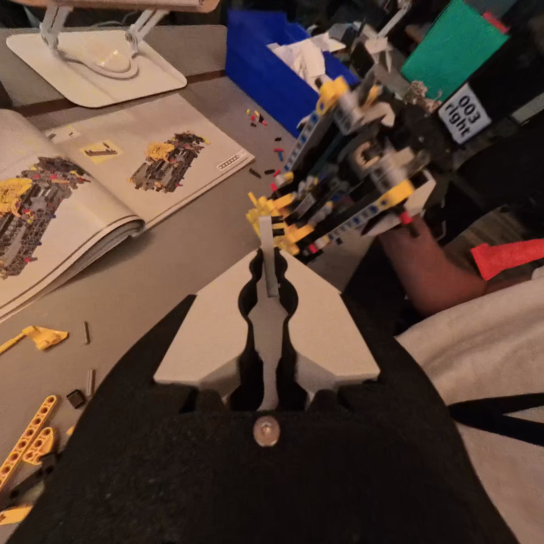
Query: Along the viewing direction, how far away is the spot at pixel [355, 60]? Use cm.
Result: roughly 88.2 cm
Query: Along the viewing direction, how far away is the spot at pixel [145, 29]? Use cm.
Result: roughly 40.3 cm
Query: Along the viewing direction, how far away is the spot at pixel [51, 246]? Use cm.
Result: roughly 23.8 cm
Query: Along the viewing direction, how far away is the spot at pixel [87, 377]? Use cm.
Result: roughly 22.0 cm
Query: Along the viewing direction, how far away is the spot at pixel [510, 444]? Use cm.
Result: roughly 19.2 cm
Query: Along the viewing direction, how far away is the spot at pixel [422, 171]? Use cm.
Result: roughly 19.5 cm
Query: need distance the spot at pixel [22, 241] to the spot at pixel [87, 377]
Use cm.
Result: roughly 15.5 cm
